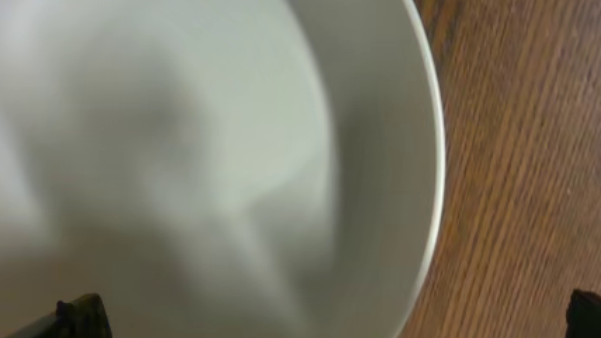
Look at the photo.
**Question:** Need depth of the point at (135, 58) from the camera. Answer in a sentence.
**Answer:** The camera depth at the point at (135, 58) is 7.4 inches.

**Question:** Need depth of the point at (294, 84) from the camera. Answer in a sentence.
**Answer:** The camera depth at the point at (294, 84) is 6.6 inches.

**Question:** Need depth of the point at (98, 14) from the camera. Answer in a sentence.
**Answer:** The camera depth at the point at (98, 14) is 7.3 inches.

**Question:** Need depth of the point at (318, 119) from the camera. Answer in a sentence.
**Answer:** The camera depth at the point at (318, 119) is 6.6 inches.

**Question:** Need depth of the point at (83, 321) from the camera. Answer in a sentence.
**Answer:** The camera depth at the point at (83, 321) is 3.6 inches.

